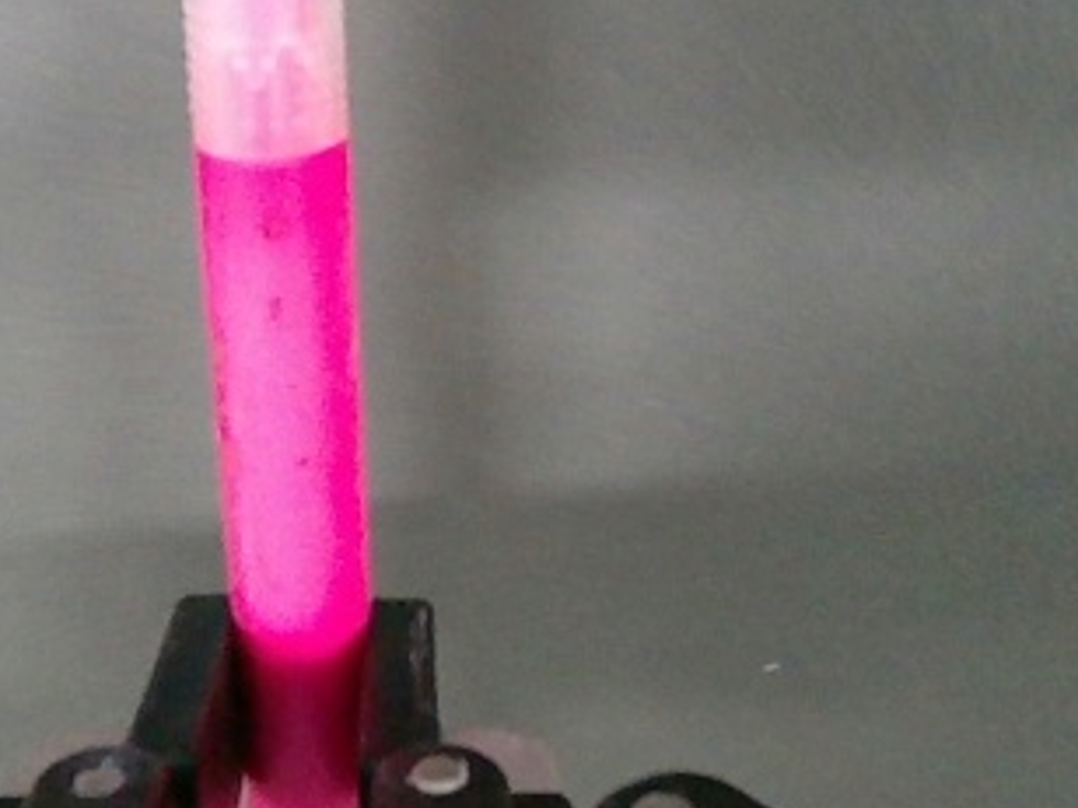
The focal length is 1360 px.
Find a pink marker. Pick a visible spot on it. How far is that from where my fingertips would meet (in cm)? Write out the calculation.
Where the fingertips would meet: pixel (307, 737), depth ≈ 16.4 cm
Pink marker: pixel (278, 421), depth ≈ 13.0 cm
Forward = object depth − fingertip depth = 13.0 − 16.4 = -3.4 cm
Right of the fingertips ≈ -0.1 cm
Down from the fingertips ≈ -4.3 cm
Distance = √(forward² + right² + down²) = √((-3.4)² + (-0.1)² + (-4.3)²) = 5.5 cm
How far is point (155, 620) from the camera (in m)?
0.198
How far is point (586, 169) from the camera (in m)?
0.176
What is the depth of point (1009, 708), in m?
0.197
